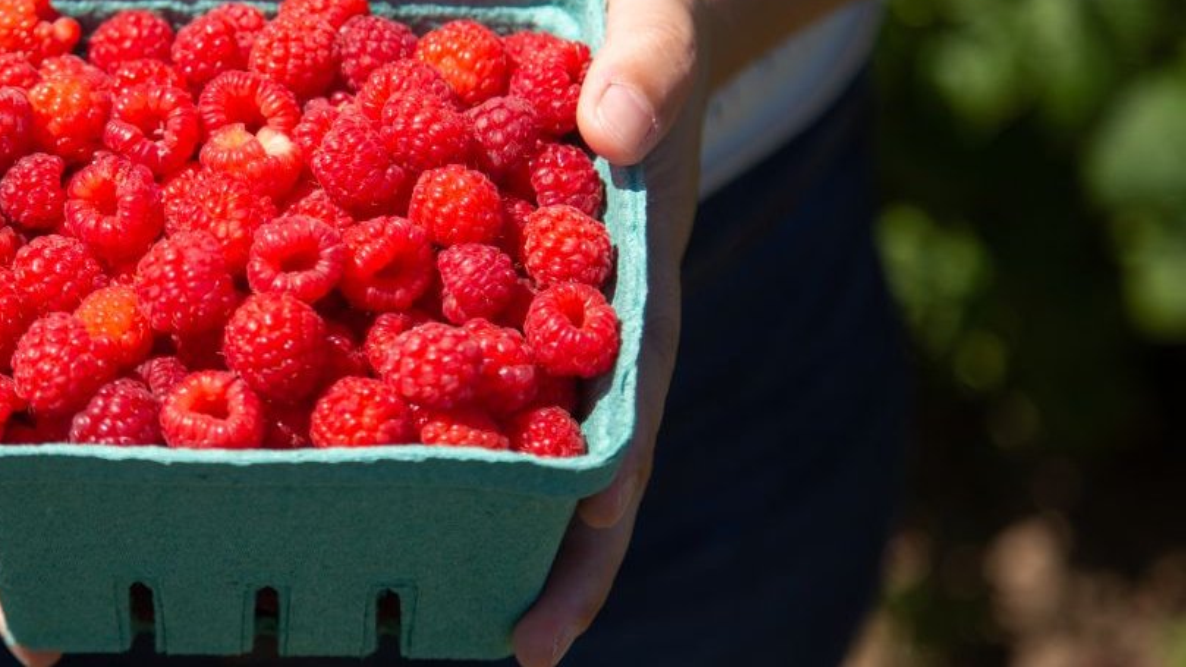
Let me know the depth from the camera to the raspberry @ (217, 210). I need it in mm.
Looks like 518 millimeters.

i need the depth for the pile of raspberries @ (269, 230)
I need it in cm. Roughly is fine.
About 51 centimeters.

